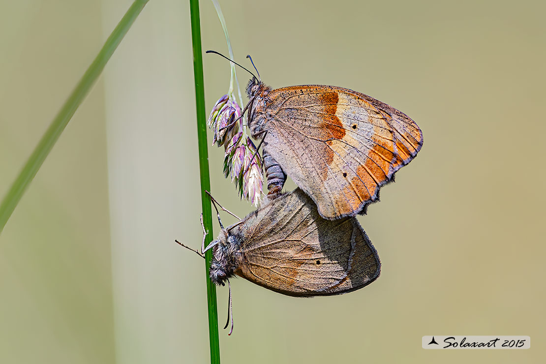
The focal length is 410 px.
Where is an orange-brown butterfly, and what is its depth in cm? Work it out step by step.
Pixel: (330, 142)
Endpoints: (209, 50), (409, 162)
Size in the image = √((409 - 209)² + (162 - 50)²) = 229 px
True size ≈ 3.5 cm
Depth = focal length × true size / size in the image = 410 × 3.5 / 229 = 6.3 cm
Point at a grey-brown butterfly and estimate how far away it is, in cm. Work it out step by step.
Pixel: (294, 250)
Endpoints: (184, 245), (378, 257)
Size in the image = √((378 - 184)² + (257 - 245)²) = 194 px
True size ≈ 3.0 cm
Depth = focal length × true size / size in the image = 410 × 3.0 / 194 = 6.3 cm
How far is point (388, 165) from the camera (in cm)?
5.9
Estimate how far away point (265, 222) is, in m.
0.063
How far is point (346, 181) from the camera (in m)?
0.060
